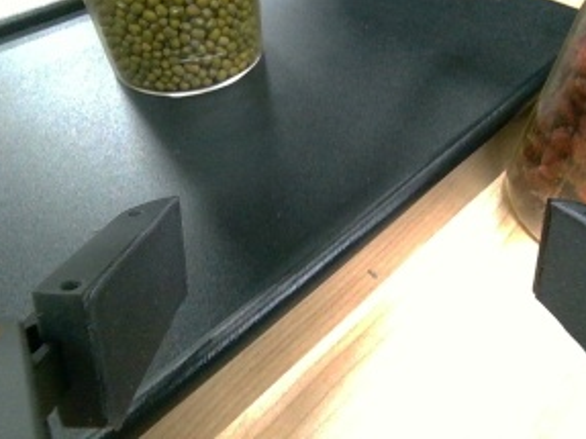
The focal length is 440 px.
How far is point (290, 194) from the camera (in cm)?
14.2
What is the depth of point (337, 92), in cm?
17.5
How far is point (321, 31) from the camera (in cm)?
20.4
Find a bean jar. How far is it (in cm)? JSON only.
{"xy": [172, 1], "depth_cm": 14.7}
